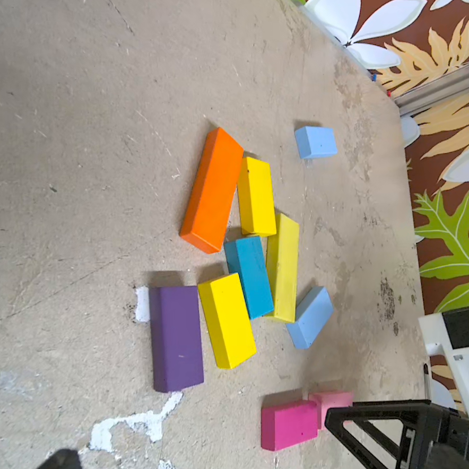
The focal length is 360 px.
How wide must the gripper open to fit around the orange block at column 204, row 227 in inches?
around 1.3 in
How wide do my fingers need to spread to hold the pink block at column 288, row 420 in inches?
around 1.3 in
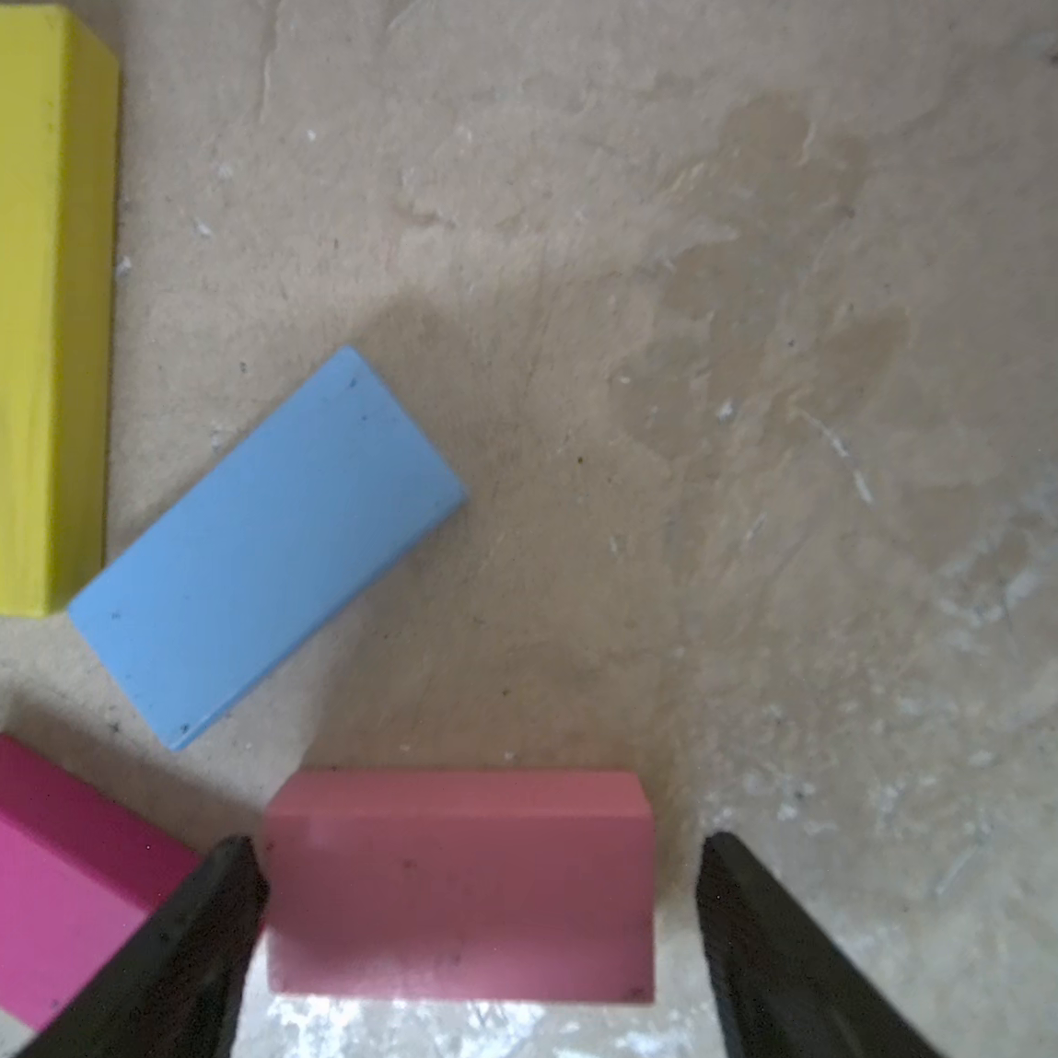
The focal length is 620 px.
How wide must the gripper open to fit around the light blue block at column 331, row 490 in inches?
around 1.1 in
